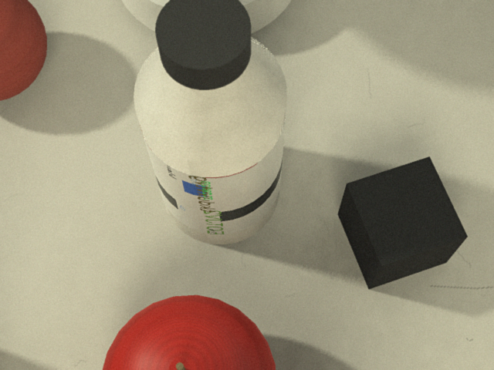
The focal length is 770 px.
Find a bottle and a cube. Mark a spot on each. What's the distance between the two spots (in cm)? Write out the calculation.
Bottle: pixel (213, 119), depth ≈ 25.6 cm
Cube: pixel (400, 222), depth ≈ 31.7 cm
Offset across the image ≈ 8.3 cm
Depth offset = 31.7 - 25.6 = 6.1 cm
Distance = √(offset across the image² + depth offset²) = √(8.3² + 6.1²) = 10.3 cm
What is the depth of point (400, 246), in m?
0.31
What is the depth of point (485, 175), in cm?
36.6
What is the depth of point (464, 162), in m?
0.37
